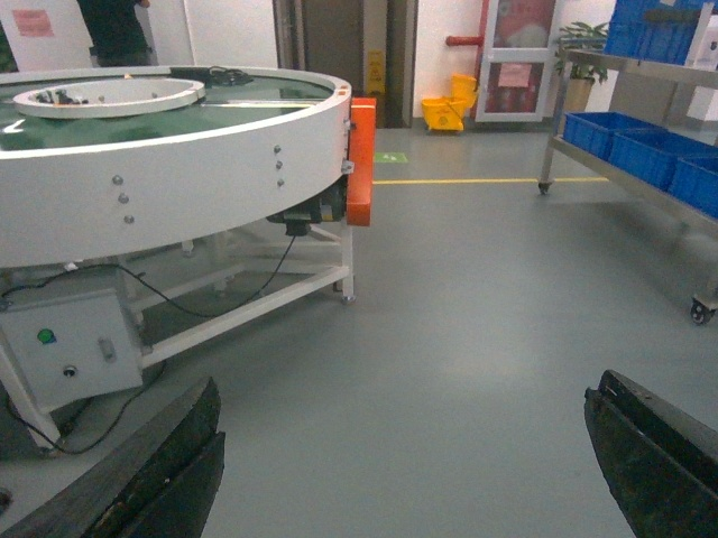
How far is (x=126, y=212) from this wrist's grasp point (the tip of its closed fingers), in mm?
1064

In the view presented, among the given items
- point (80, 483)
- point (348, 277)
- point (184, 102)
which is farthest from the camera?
point (348, 277)

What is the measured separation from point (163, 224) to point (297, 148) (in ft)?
1.345

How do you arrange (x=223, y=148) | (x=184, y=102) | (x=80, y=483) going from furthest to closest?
(x=184, y=102) > (x=223, y=148) > (x=80, y=483)

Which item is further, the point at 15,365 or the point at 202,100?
the point at 202,100

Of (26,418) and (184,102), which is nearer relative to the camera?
(26,418)

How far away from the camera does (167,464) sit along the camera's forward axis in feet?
0.255

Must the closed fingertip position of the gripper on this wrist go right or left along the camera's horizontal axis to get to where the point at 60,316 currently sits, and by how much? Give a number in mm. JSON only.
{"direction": "left", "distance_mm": 766}

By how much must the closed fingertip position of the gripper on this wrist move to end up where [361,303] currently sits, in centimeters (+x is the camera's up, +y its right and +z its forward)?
(-7.4, -4.4, 186.4)

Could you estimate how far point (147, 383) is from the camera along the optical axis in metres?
1.529

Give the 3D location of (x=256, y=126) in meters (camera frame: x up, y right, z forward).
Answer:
(0.384, -0.281, 1.120)

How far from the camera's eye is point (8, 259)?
963 mm

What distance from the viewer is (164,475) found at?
77 millimetres

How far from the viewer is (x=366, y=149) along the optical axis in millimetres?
1548

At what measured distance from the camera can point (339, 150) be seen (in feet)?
4.780

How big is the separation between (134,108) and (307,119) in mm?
584

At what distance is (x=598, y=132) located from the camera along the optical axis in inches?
97.61

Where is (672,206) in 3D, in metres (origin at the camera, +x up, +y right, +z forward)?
(0.321, 1.303, 1.945)

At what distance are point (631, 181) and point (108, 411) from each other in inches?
95.12

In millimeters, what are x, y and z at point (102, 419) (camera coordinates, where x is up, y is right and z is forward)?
(-431, -827, 1398)

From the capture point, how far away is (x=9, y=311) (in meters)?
1.055

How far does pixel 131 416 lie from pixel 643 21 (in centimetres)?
284.9

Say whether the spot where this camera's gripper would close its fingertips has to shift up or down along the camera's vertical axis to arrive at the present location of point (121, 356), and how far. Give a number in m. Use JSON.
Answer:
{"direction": "down", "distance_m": 0.184}

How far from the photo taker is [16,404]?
1.165 m

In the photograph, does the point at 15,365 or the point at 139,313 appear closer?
the point at 15,365

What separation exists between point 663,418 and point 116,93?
2.204 metres

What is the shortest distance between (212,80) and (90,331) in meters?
1.371
